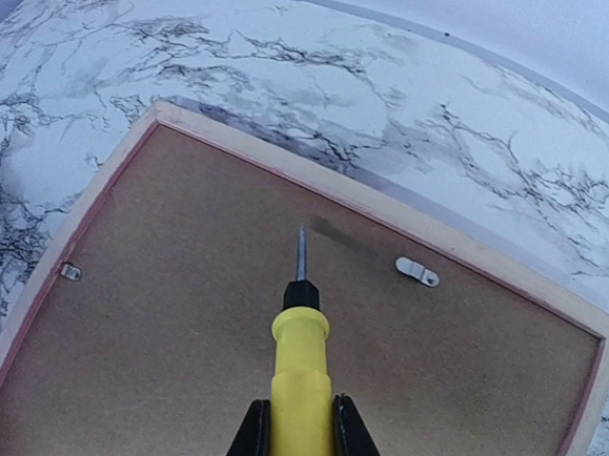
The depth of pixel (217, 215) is 19.5 cm.
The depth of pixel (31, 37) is 32.6 cm.
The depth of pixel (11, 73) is 30.1 cm.
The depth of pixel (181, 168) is 20.9 cm.
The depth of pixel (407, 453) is 14.3 cm.
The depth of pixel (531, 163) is 21.1 cm.
